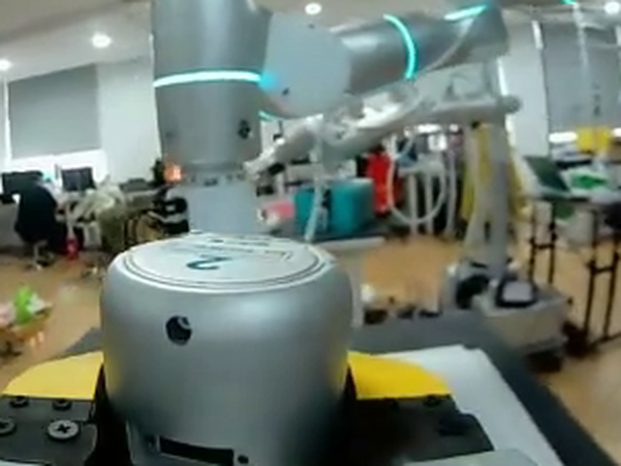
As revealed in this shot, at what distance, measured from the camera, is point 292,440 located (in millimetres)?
77

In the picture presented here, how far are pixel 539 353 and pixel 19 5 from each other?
451.4cm

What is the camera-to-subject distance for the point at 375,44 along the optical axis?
516 mm

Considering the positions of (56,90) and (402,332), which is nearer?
(402,332)

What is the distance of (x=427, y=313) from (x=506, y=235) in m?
0.616

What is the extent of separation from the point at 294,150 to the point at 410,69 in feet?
3.506

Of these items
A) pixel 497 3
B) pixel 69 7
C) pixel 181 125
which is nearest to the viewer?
pixel 181 125

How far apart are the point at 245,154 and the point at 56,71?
550.1cm

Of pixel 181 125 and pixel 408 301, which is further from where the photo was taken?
pixel 408 301

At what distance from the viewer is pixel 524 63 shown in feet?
14.309

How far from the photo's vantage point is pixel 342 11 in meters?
4.295

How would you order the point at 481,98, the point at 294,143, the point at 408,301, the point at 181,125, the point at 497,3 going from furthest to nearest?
1. the point at 408,301
2. the point at 481,98
3. the point at 294,143
4. the point at 497,3
5. the point at 181,125

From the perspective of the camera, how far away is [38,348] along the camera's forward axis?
224.9cm

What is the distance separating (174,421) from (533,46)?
17.528 feet

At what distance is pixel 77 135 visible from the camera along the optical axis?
471.7 cm

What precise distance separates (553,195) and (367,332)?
6.012 ft

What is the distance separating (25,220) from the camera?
4.414 meters

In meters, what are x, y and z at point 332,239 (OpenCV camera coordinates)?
(0.073, 0.022, 1.477)

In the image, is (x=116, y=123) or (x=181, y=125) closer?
(x=181, y=125)

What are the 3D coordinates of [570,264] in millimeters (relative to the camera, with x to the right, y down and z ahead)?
(2045, 310, 3009)

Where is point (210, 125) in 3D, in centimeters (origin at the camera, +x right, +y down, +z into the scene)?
(-8.2, -8.9, 34.9)

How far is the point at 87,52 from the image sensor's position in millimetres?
4306

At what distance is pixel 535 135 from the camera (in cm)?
444.7
